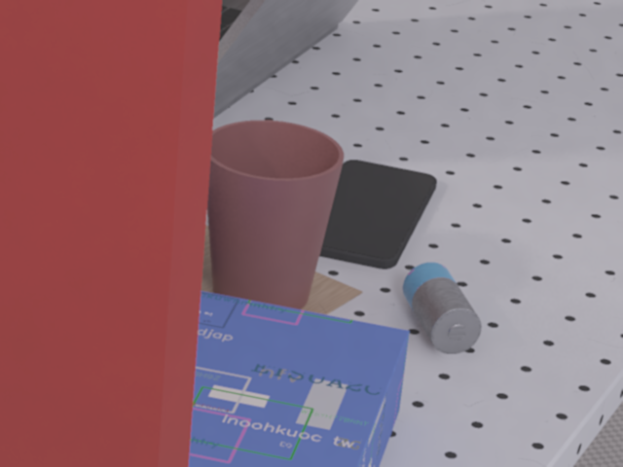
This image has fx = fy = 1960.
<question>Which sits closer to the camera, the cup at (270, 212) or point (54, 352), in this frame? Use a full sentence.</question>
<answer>Between the cup at (270, 212) and point (54, 352), the one that comes first in depth is point (54, 352).</answer>
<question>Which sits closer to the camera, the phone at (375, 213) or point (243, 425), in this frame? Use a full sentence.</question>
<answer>Between the phone at (375, 213) and point (243, 425), the one that comes first in depth is point (243, 425).</answer>
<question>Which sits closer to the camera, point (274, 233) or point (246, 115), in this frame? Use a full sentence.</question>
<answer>Between point (274, 233) and point (246, 115), the one that comes first in depth is point (274, 233).</answer>
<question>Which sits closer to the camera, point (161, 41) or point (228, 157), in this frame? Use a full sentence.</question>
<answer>Between point (161, 41) and point (228, 157), the one that comes first in depth is point (161, 41).</answer>
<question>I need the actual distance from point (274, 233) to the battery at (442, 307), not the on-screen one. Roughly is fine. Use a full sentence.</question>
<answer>Taking depth into account, point (274, 233) and the battery at (442, 307) are 0.1 m apart.</answer>
